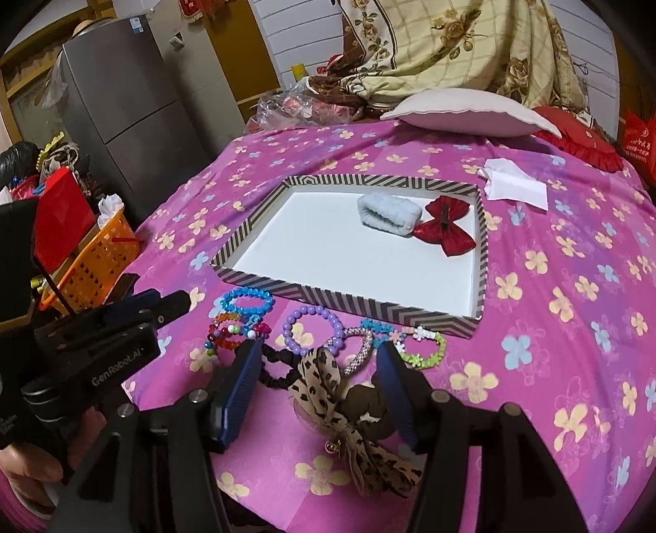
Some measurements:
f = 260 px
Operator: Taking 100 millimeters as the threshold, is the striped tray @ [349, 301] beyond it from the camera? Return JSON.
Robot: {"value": true}
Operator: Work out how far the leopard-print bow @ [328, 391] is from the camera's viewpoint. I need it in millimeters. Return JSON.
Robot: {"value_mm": 178}
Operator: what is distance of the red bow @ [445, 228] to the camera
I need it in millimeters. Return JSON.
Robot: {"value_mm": 299}
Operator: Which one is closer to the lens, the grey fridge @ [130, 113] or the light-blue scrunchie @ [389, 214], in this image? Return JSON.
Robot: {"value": "light-blue scrunchie"}
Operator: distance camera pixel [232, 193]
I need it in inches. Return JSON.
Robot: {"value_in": 22.4}
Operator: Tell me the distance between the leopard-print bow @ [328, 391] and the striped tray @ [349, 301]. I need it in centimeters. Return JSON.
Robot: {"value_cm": 9.3}
